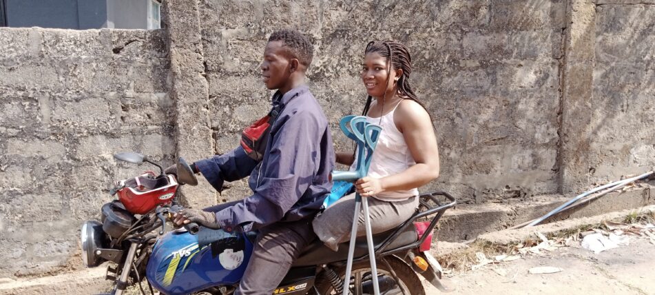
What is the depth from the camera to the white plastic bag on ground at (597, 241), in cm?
421.5
